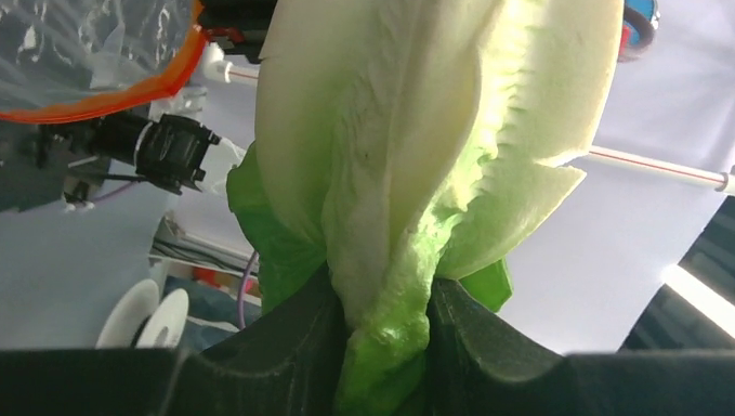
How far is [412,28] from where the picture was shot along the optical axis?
8.5 cm

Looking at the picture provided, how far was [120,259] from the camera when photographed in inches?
30.85

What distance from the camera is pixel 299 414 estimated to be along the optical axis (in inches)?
2.54

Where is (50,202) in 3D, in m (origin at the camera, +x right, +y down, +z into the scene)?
(-0.364, -0.007, 0.553)

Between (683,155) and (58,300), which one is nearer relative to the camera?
(58,300)

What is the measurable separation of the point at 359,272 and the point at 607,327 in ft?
3.17

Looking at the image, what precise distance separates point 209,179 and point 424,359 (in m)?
0.50

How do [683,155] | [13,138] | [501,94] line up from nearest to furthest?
[501,94] → [13,138] → [683,155]

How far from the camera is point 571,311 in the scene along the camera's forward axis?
896mm

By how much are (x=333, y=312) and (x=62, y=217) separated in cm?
61.0

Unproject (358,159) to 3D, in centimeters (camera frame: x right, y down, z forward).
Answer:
(-0.2, -0.9, 9.2)

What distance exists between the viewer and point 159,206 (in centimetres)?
85.5

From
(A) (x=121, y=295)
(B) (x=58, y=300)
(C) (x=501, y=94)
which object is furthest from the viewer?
(A) (x=121, y=295)

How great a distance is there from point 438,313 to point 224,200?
867mm

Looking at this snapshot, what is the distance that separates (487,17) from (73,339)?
0.82 m

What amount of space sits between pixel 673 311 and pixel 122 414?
3.00 meters

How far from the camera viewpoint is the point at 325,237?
0.11 metres

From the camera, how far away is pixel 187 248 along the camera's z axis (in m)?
0.93

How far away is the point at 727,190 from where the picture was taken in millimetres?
729

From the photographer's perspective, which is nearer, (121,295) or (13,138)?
(13,138)

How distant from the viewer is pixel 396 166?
0.287ft

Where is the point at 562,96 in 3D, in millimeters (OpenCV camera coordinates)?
(42, -24, 98)

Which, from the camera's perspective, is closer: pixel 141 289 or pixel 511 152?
pixel 511 152
